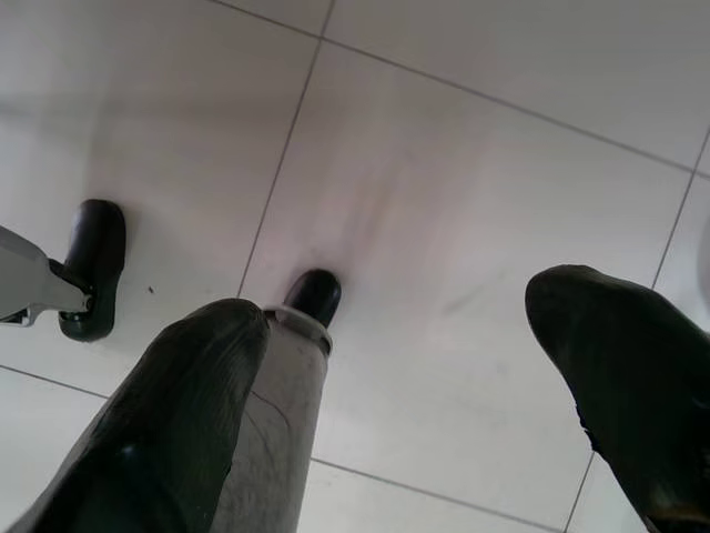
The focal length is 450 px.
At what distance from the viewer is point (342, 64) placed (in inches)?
24.46

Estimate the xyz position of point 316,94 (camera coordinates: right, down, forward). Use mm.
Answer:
(-53, -230, 622)

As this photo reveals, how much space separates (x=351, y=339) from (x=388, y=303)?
0.244 ft

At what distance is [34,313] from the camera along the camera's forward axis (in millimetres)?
491

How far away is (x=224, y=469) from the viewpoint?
3.26 inches

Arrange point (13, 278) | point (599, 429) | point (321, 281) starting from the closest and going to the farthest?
point (599, 429), point (13, 278), point (321, 281)

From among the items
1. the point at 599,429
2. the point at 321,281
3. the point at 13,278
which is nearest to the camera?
the point at 599,429

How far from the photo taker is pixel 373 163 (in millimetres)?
630

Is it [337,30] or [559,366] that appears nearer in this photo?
[559,366]

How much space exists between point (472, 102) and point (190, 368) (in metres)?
0.643

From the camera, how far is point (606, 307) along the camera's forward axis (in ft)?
0.253

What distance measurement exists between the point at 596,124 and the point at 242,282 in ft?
1.837

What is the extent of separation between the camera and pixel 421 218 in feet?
2.090

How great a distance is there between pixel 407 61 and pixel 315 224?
0.262 meters

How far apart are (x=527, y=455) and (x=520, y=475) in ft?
0.106

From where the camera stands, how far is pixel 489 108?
635mm

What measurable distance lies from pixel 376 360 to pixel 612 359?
589mm

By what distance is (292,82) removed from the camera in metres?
0.620

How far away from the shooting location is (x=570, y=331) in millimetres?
85

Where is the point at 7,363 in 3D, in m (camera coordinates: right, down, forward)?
(-0.490, 0.146, 0.628)

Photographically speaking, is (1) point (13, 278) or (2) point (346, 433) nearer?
(1) point (13, 278)

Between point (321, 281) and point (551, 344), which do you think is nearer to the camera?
point (551, 344)

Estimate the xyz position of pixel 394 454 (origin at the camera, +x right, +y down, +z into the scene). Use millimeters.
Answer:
(58, 286, 657)
